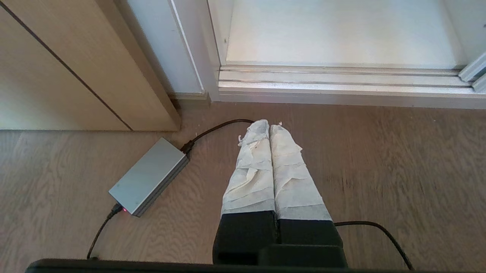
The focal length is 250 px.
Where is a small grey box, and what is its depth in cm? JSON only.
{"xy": [135, 190], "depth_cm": 67.3}
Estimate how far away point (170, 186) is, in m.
0.73
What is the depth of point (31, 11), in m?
0.40
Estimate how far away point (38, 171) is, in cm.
77.6
